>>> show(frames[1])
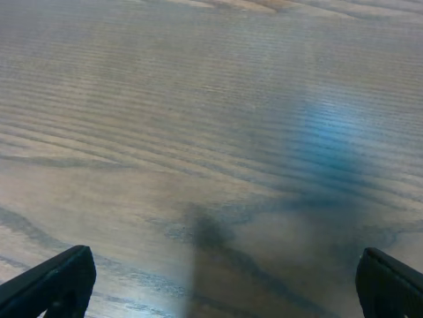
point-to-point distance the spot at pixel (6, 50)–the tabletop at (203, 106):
21.7 cm
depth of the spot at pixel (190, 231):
19.1 cm
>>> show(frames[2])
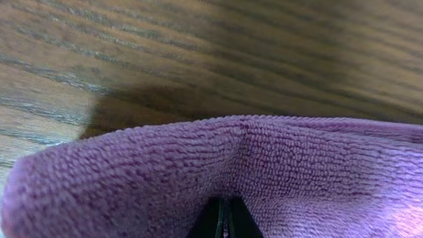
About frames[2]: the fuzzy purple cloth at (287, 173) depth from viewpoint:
9.3 cm
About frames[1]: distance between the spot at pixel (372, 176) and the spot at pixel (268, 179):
7.1 cm
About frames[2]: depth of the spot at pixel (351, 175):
9.8 cm
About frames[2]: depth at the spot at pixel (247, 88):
10.0 cm
